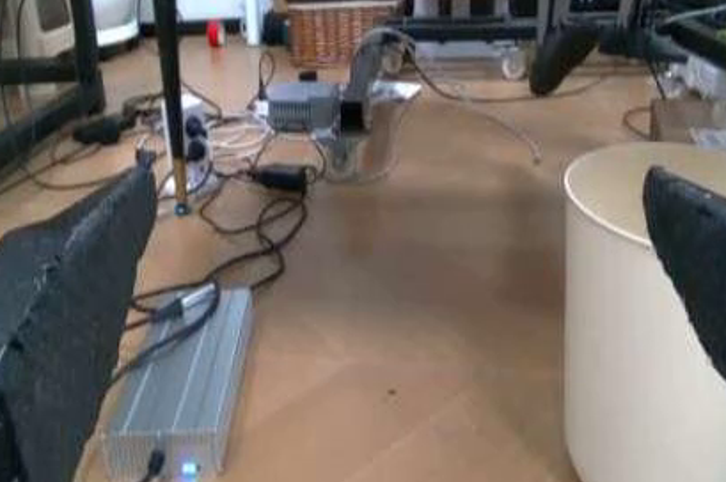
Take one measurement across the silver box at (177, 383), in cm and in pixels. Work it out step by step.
True size ≈ 14.1 cm
Edge pixels: (131, 373), (237, 397)
Size in pixels = √((237 - 131)² + (397 - 373)²) = 109 px
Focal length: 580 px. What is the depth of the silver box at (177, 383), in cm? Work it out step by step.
Distance from the camera = focal length × true size / size in pixels = 580 × 14.1 / 109 = 75.0 cm
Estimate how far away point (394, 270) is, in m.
1.004
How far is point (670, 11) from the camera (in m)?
1.870
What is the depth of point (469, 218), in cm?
114.7
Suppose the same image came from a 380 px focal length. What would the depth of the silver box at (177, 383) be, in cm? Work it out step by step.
Distance from the camera = focal length × true size / size in pixels = 380 × 14.1 / 109 = 49.2 cm
